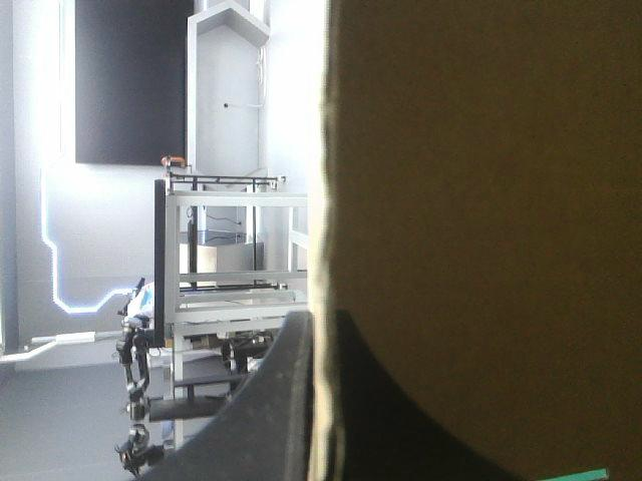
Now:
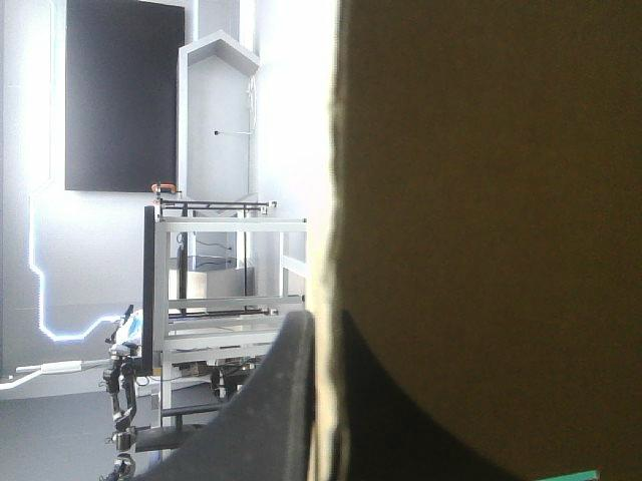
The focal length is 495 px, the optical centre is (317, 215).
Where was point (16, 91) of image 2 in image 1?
[25, 63]
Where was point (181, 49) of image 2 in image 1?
[190, 18]
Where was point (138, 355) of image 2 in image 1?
[150, 327]
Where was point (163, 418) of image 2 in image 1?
[175, 389]
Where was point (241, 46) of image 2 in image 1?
[251, 16]
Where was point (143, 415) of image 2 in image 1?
[156, 386]
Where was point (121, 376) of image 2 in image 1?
[134, 347]
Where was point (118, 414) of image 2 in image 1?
[132, 385]
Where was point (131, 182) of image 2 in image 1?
[141, 156]
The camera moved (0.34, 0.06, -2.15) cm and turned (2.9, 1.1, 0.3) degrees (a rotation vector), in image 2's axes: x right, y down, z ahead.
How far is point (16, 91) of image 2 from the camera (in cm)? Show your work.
In image 1: (25, 63)
Lens distortion: small
Corrected for the turn = (25, 63) rotated by (-2.9, -1.1, -0.3) degrees = (16, 90)
Shift in y = 90 − 91 = -1 px, too small to triangulate
Depth by eye ≈ 395.1 cm
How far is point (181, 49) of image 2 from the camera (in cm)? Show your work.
In image 1: (190, 18)
Lens distortion: small
Corrected for the turn = (190, 18) rotated by (-2.9, -1.1, -0.3) degrees = (181, 46)
Shift in y = 46 − 49 = -3 px, too small to triangulate
Depth by eye ≈ 420.6 cm
